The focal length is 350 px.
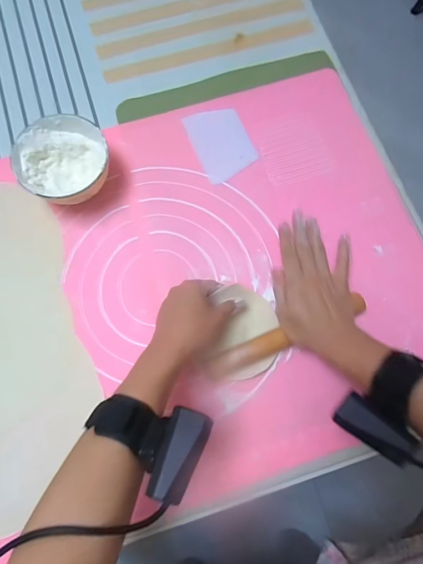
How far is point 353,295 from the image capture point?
0.426 meters

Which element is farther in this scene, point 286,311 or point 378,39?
point 378,39

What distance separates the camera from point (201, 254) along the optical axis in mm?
467

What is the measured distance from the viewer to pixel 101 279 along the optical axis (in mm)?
458

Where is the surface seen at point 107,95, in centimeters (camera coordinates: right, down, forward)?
(-15.9, -28.5, 52.9)

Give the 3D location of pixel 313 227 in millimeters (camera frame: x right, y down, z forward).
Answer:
(127, -68, 432)

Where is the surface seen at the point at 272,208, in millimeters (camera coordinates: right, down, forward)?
(84, -102, 482)

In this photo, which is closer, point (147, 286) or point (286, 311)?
point (286, 311)

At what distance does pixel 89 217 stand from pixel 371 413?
16.22 inches

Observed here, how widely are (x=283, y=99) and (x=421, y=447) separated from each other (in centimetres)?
47.0

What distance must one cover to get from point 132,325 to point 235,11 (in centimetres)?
53.5

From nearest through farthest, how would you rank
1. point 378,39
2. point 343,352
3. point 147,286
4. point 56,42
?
point 343,352, point 147,286, point 56,42, point 378,39

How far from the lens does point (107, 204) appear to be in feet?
1.583

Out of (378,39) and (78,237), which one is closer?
(78,237)

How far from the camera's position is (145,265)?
465mm

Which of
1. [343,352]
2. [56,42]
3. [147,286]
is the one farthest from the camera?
[56,42]

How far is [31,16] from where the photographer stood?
22.10 inches

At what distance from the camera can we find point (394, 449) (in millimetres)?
313

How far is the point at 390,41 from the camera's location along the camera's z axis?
45.18 inches

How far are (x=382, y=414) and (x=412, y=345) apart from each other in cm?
15.0

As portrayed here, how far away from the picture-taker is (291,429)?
410 millimetres

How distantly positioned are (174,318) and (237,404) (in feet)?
0.478

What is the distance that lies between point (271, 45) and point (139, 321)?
48.5cm
